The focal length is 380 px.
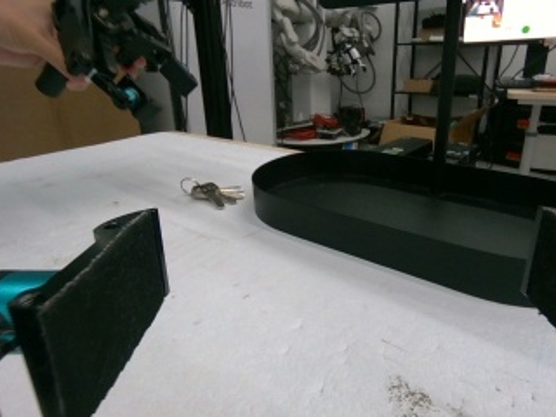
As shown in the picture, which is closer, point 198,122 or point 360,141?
point 198,122

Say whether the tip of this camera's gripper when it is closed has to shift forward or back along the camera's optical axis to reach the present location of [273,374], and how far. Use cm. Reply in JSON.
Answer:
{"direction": "forward", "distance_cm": 6.0}

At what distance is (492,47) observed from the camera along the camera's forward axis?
2.703m

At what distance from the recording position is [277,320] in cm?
20.5

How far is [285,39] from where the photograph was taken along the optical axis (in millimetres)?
2698

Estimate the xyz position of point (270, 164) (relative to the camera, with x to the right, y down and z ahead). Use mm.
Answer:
(-7, -45, 388)

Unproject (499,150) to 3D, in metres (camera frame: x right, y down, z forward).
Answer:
(1.509, -0.397, 2.464)

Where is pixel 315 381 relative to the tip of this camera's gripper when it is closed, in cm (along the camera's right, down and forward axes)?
(0.0, 7.0, 5.5)

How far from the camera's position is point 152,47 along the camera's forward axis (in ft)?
1.297

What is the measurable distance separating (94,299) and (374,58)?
12.027ft

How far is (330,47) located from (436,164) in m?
3.016

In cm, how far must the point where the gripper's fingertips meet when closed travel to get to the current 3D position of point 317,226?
16.6

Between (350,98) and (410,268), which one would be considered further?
(350,98)

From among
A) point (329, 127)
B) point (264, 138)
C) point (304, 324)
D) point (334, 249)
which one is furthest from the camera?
point (329, 127)

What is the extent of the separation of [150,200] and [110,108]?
174.8 centimetres

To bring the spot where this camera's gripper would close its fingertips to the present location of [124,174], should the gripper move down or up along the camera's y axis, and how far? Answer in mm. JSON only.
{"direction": "up", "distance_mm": 49}

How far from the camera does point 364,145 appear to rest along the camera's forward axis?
315.5 centimetres

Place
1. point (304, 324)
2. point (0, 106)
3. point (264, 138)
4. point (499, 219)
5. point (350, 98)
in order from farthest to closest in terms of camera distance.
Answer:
point (350, 98) → point (264, 138) → point (0, 106) → point (499, 219) → point (304, 324)

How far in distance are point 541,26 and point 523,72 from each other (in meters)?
0.199

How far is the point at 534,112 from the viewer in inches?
57.37

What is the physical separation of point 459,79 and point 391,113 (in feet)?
2.266

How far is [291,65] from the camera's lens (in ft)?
9.526

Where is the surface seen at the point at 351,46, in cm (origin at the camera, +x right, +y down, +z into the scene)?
(59.5, -130.5, 298.9)

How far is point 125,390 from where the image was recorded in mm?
171

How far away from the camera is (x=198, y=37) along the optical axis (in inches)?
53.04

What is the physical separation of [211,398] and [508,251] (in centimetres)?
21.6

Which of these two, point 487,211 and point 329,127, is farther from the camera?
point 329,127
